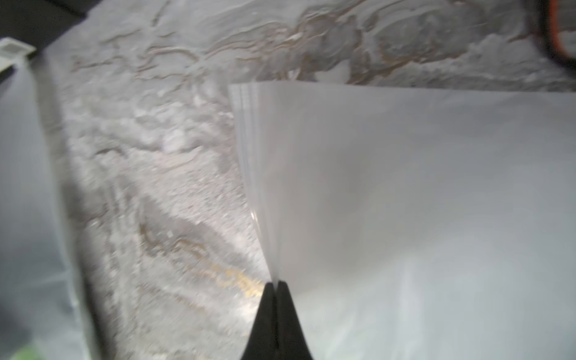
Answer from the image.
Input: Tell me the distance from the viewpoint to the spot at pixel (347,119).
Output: 13.2 cm
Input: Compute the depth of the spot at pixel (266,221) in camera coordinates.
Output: 15.1 cm
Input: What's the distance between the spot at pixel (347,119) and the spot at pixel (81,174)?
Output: 25.1 cm
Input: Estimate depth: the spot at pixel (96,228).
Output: 19.5 cm
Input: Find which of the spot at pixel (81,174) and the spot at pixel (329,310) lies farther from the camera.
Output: The spot at pixel (81,174)
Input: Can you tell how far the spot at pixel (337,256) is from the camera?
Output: 14.0 cm
